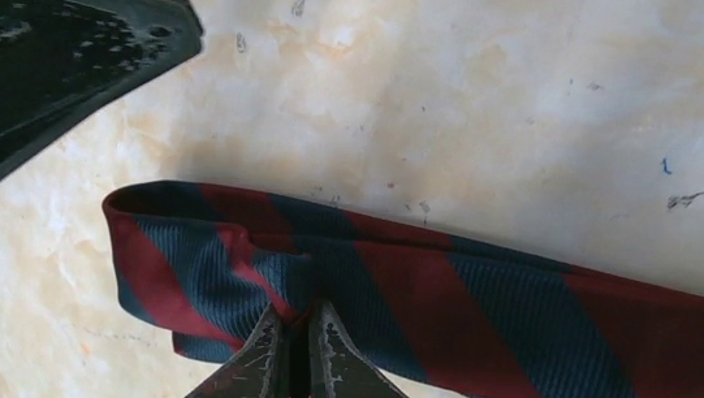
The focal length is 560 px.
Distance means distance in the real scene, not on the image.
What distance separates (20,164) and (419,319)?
102 mm

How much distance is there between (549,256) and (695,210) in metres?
0.031

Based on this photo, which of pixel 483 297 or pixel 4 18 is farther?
pixel 483 297

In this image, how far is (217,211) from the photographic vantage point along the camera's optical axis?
6.83 inches

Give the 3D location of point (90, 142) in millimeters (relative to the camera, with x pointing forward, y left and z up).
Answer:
(227, 108, 23)

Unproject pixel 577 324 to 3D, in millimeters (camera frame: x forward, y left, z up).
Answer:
(125, -50, -28)

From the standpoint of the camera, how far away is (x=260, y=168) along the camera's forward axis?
0.179 meters

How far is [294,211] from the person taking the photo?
16.6 centimetres

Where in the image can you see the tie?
[548,324]

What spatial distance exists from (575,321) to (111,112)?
0.181 metres

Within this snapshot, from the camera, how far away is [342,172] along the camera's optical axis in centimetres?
16.3

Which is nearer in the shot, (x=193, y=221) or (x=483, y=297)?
(x=483, y=297)

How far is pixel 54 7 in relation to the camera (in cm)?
11.0

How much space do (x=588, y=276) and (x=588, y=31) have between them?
0.053m

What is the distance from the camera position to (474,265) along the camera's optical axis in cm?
13.6

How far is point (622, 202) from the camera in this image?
0.410 feet

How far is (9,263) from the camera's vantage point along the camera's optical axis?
0.283m

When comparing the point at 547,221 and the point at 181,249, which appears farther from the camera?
the point at 181,249
